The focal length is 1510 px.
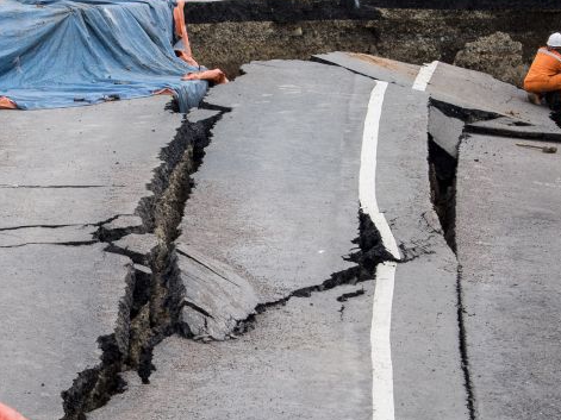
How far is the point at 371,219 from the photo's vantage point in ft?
44.6

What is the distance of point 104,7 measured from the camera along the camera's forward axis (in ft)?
61.5

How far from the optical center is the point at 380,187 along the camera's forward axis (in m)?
14.6

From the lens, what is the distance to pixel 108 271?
36.0 ft

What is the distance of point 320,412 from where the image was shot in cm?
972

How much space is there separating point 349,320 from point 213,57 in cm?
1010

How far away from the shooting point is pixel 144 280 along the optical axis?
1115cm

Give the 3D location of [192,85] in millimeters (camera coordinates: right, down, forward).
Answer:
(-1009, -1427, 17352)

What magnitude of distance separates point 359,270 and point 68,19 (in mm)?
7137

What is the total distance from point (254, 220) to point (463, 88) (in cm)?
700

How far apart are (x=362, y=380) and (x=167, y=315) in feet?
5.64

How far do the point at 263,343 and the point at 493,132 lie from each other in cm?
798

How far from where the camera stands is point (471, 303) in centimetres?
1214

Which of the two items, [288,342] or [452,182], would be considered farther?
[452,182]

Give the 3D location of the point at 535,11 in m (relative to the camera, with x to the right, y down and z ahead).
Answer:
(3.65, -2.86, 22.45)

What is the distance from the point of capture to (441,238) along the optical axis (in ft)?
44.5

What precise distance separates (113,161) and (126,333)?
3794 mm

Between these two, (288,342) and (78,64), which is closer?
(288,342)

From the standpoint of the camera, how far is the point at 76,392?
363 inches

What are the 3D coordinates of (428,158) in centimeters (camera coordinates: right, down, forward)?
(158, -55, 1657)
